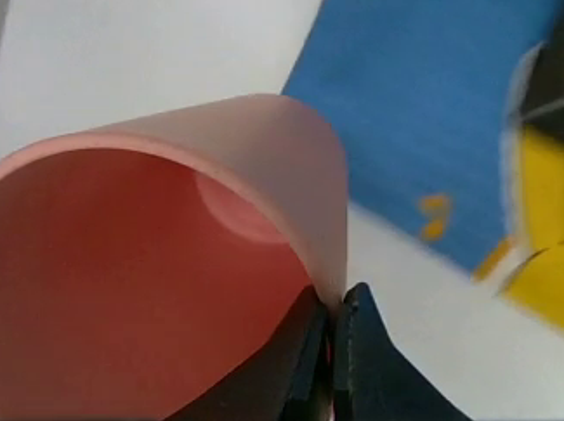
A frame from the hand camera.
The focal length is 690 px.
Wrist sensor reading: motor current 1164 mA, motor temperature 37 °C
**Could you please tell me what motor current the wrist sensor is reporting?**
It is 1164 mA.

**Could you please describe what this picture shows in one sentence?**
A pink cup is at the dark tips of a gripper, above a white surface with a blurry blue, yellow and black item on it.

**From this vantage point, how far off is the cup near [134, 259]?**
20.5 cm

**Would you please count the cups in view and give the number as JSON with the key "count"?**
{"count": 1}

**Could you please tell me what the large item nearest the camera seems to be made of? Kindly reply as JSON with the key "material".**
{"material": "plastic"}

